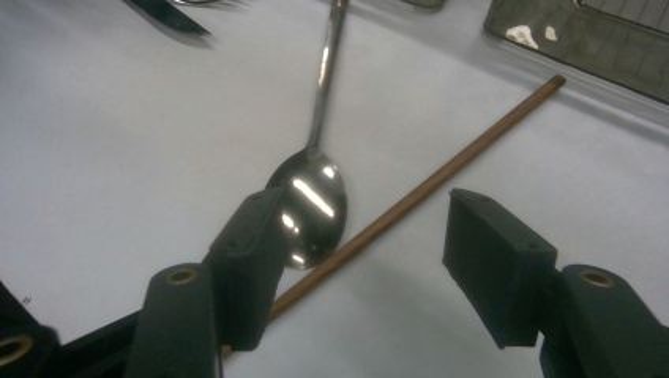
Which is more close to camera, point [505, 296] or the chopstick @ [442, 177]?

point [505, 296]

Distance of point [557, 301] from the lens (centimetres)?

about 6.2 cm

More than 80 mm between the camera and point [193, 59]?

yes

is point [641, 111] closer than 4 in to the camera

no

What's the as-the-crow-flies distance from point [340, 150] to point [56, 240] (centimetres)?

about 13.0 cm

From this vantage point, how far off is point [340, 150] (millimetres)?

about 163 mm

